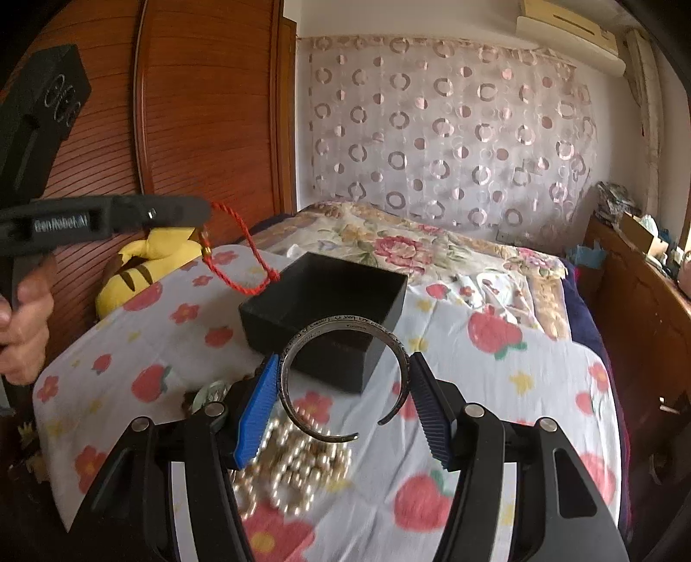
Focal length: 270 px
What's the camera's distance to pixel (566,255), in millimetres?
1289 millimetres
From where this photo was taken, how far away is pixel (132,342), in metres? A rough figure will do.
0.26 metres
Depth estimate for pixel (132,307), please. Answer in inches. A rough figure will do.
12 inches
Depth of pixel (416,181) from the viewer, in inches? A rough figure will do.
72 inches
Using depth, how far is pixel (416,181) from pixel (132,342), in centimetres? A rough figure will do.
199 centimetres
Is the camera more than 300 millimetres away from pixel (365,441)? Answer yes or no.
No
